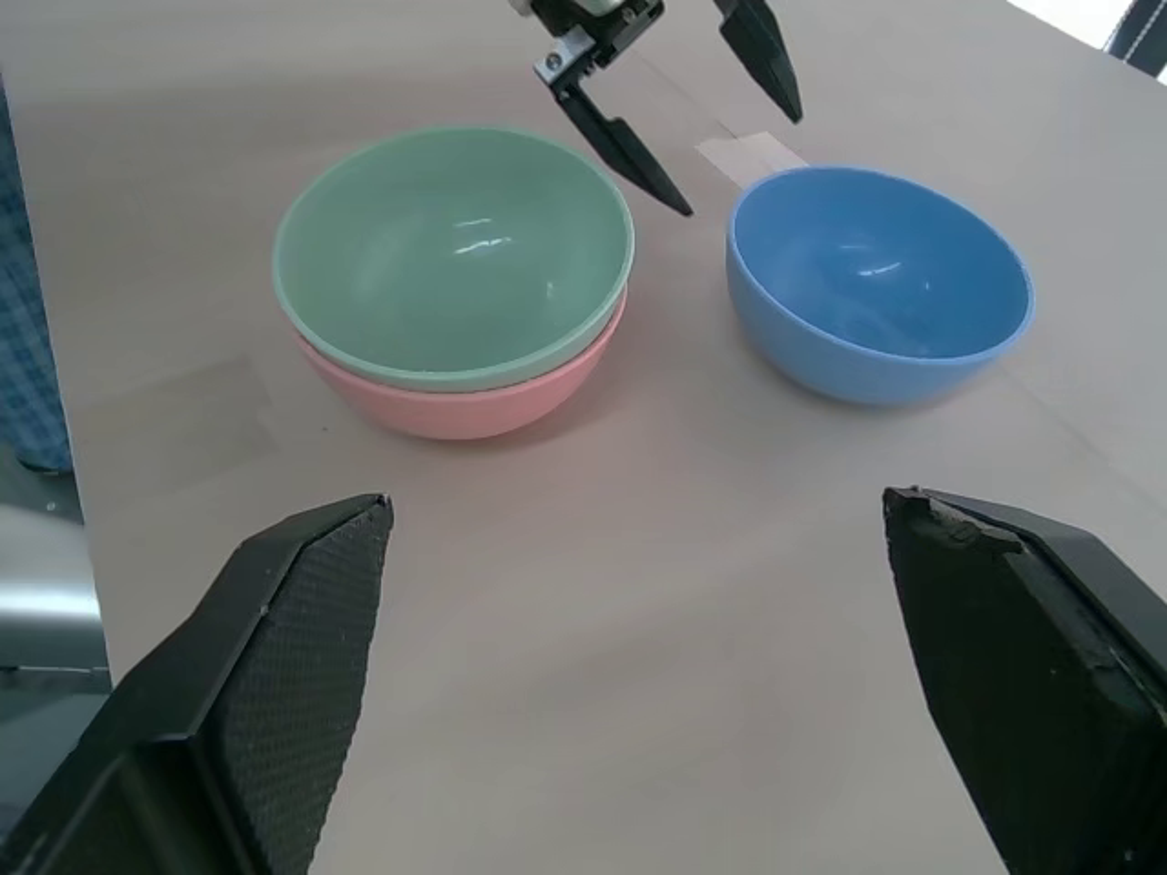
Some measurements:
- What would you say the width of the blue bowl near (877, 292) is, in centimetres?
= 13.4
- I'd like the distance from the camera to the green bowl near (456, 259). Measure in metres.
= 0.329
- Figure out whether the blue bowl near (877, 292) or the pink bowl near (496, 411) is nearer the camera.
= pink bowl
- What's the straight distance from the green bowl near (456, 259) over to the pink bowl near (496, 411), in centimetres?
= 10.5
